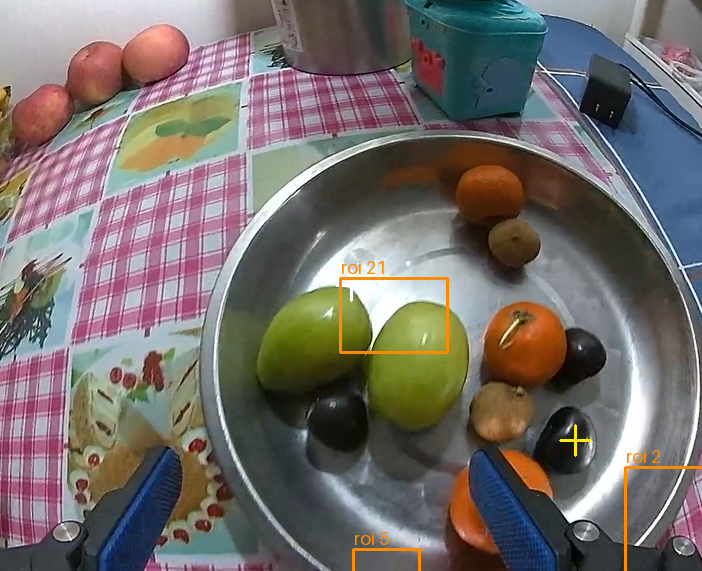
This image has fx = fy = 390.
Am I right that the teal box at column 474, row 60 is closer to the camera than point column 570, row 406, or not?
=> no
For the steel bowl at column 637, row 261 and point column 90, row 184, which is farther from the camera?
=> point column 90, row 184
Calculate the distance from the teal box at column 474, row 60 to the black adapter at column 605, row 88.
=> 5 in
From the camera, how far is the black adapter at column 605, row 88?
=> 9 in
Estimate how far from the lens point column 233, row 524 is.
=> 6 in
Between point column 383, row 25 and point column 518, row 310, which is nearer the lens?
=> point column 518, row 310
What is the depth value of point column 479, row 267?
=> 8 in
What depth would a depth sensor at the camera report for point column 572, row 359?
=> 6 in
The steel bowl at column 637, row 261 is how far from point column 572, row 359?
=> 3 in
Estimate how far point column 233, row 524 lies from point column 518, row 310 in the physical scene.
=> 6 in
